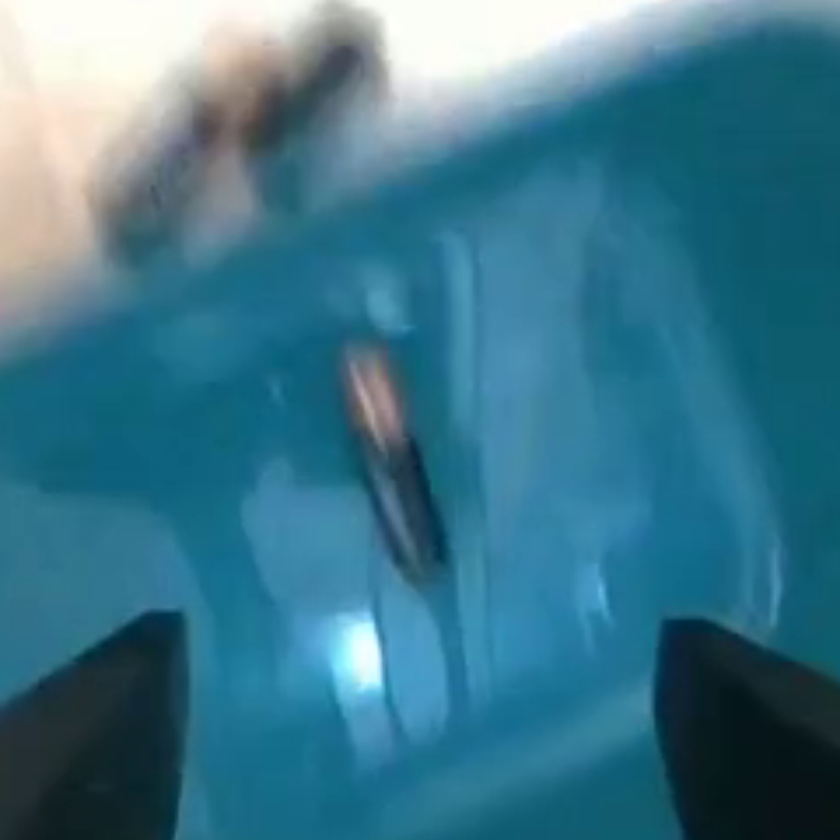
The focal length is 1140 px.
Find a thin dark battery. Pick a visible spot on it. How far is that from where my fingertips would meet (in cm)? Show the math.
Where the fingertips would meet: at (435, 652), depth ~ 10.9 cm
Thin dark battery: at (390, 460), depth ~ 21.2 cm
Forward = object depth - fingertip depth = 21.2 - 10.9 = 10.3 cm
Right of the fingertips ~ 0.2 cm
Down from the fingertips ~ -1.8 cm
Total distance = sqrt(forward**2 + right**2 + down**2) = sqrt(10.3**2 + 0.2**2 + (-1.8)**2) = 10.5 cm
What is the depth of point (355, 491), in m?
0.214
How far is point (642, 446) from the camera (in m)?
0.221
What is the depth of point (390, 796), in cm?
22.6
